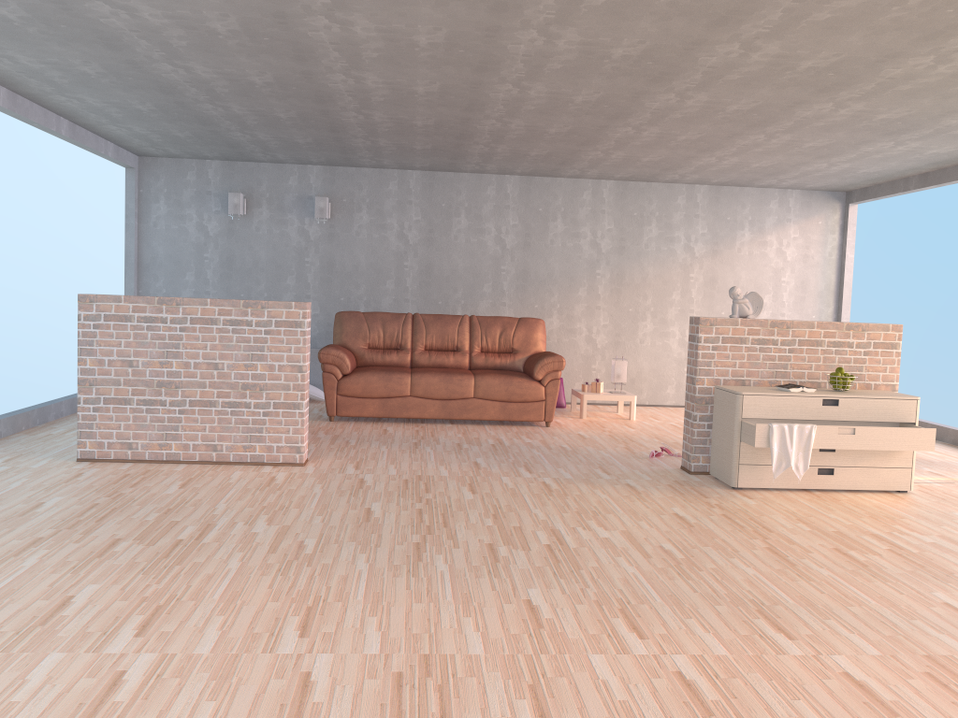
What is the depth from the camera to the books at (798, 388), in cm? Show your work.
Opposite edges: (777, 386), (815, 389)
Physical span across the line of sight ≈ 24.8 cm
Apparent span = √((815 − 777)² + (389 − 386)²) = 38 px
Focal length ≈ 830 px
Distance = focal length × physical span ÷ apparent span = 830 × 24.8 ÷ 38 = 541.7 cm
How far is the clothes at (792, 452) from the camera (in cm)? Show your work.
Opposite edges: (799, 423), (799, 481)
Physical span across the line of sight ≈ 34.1 cm
Apparent span = 481 − 423 = 58 px
Distance = focal length × physical span ÷ apparent span = 830 × 34.1 ÷ 58 = 488.0 cm
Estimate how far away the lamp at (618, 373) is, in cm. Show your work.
Opposite edges: (619, 358), (618, 392)
Physical span across the line of sight ≈ 34.3 cm
Apparent span = √((619 − 618)² + (392 − 358)²) = 34 px
Distance = focal length × physical span ÷ apparent span = 830 × 34.3 ÷ 34 = 837.3 cm
